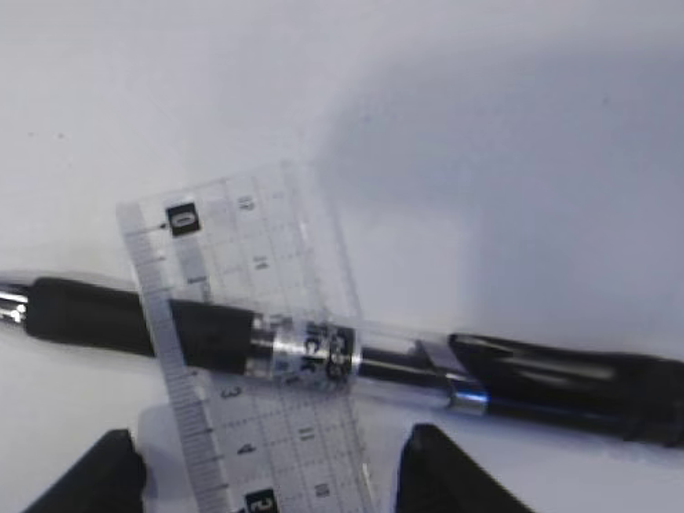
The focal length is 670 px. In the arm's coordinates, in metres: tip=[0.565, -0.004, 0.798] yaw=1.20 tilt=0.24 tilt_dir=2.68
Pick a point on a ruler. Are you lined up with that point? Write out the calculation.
Ruler: at (277, 469)
Spot straight below the gripper: (266, 439)
Gap right in the image ~ 0.002 m
Gap up in the image ~ -0.006 m
Image right, in the arm's axes = (cos(yaw), sin(yaw)) = (cos(1.20), sin(1.20)) = (0.362, 0.932)
Image up, in the arm's axes = (-sin(yaw), cos(yaw)) = (-0.932, 0.362)
Move = gap right * image right + gap up * image up = 0.002 * (0.362, 0.932) + (-0.006) * (-0.932, 0.362) = (0.006, 0.000) m
Target = tip + move = (0.565, -0.004) + (0.006, 0.000) = (0.571, -0.004) m
Distance to move = sqrt(0.006**2 + 0.000**2) = 0.006 m
Lined up (within 0.02 m)? 0.006 < 0.02, so yes
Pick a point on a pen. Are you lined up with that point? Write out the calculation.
Pen: at (618, 393)
Spot straight below the gripper: (266, 439)
Gap right in the image ~ 0.061 m
Gap up in the image ~ 0.010 m
Image right, in the arm's axes = (cos(yaw), sin(yaw)) = (cos(1.20), sin(1.20)) = (0.362, 0.932)
Image up, in the arm's axes = (-sin(yaw), cos(yaw)) = (-0.932, 0.362)
Move = gap right * image right + gap up * image up = 0.061 * (0.362, 0.932) + 0.010 * (-0.932, 0.362) = (0.013, 0.060) m
Target = tip + move = (0.565, -0.004) + (0.013, 0.060) = (0.578, 0.056) m
Distance to move = sqrt(0.013**2 + 0.060**2) = 0.061 m
Lined up (within 0.02 m)? 0.061 >= 0.02, so no
